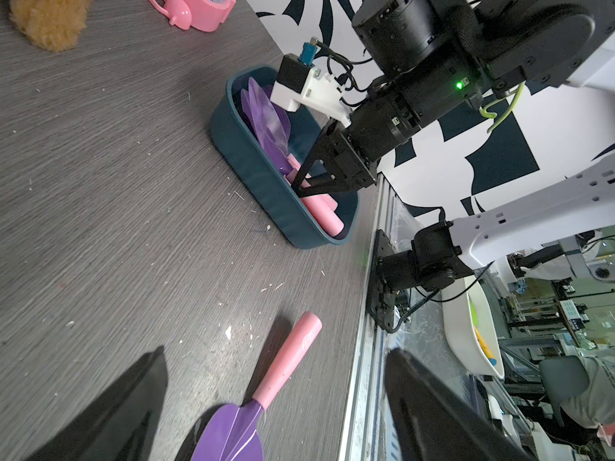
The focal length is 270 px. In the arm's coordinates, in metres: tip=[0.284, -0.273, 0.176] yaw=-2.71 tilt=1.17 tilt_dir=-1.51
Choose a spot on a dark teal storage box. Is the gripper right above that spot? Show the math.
Dark teal storage box: at (233, 139)
Spot straight below the gripper: (131, 381)
Gap right in the picture ≈ 0.040 m
Gap up in the picture ≈ 0.229 m
Picture right, in the arm's axes = (cos(yaw), sin(yaw)) = (cos(-2.71), sin(-2.71)) = (-0.908, -0.418)
Picture up, in the arm's axes = (-sin(yaw), cos(yaw)) = (0.418, -0.908)
Move = gap right · picture right + gap up · picture up = 0.040 · (-0.908, -0.418) + 0.229 · (0.418, -0.908) = (0.059, -0.225) m
New position = tip + move = (0.284, -0.273) + (0.059, -0.225) = (0.343, -0.498) m
Distance to move = √(0.059² + (-0.225)²) = 0.233 m
Lined up (within 0.02 m)? 0.233 ≥ 0.02, so no
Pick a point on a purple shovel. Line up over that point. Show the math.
Purple shovel: at (228, 443)
Spot straight below the gripper: (131, 381)
Gap right in the picture ≈ 0.089 m
Gap up in the picture ≈ -0.041 m
Picture right, in the arm's axes = (cos(yaw), sin(yaw)) = (cos(-2.71), sin(-2.71)) = (-0.908, -0.418)
Picture up, in the arm's axes = (-sin(yaw), cos(yaw)) = (0.418, -0.908)
Move = gap right · picture right + gap up · picture up = 0.089 · (-0.908, -0.418) + (-0.041) · (0.418, -0.908) = (-0.098, 0.000) m
New position = tip + move = (0.284, -0.273) + (-0.098, 0.000) = (0.186, -0.273) m
Distance to move = √((-0.098)² + 0.000²) = 0.098 m
Lined up to begin with (within 0.02 m)? 0.098 ≥ 0.02, so no
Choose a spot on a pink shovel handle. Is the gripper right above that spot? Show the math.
Pink shovel handle: at (308, 327)
Spot straight below the gripper: (131, 381)
Gap right in the picture ≈ 0.161 m
Gap up in the picture ≈ 0.050 m
Picture right, in the arm's axes = (cos(yaw), sin(yaw)) = (cos(-2.71), sin(-2.71)) = (-0.908, -0.418)
Picture up, in the arm's axes = (-sin(yaw), cos(yaw)) = (0.418, -0.908)
Move = gap right · picture right + gap up · picture up = 0.161 · (-0.908, -0.418) + 0.050 · (0.418, -0.908) = (-0.125, -0.113) m
New position = tip + move = (0.284, -0.273) + (-0.125, -0.113) = (0.159, -0.386) m
Distance to move = √((-0.125)² + (-0.113)²) = 0.169 m
Lined up (within 0.02 m)? 0.169 ≥ 0.02, so no
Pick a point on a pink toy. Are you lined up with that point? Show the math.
Pink toy: at (188, 8)
Spot straight below the gripper: (131, 381)
Gap right in the picture ≈ -0.046 m, after correcting for the viewing angle (in raw pixels, the point is right of the landing spot)
Gap up in the picture ≈ 0.421 m
Picture right, in the arm's axes = (cos(yaw), sin(yaw)) = (cos(-2.71), sin(-2.71)) = (-0.908, -0.418)
Picture up, in the arm's axes = (-sin(yaw), cos(yaw)) = (0.418, -0.908)
Move = gap right · picture right + gap up · picture up = -0.046 · (-0.908, -0.418) + 0.421 · (0.418, -0.908) = (0.218, -0.363) m
New position = tip + move = (0.284, -0.273) + (0.218, -0.363) = (0.502, -0.636) m
Distance to move = √(0.218² + (-0.363)²) = 0.423 m
Lined up (within 0.02 m)? 0.423 ≥ 0.02, so no
